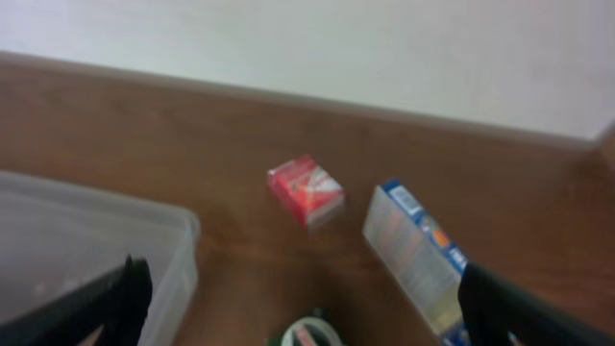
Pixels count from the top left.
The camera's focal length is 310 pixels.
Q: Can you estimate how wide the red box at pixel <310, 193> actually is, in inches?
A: 3.6 in
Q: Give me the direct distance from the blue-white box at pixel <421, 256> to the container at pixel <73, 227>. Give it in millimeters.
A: 389 mm
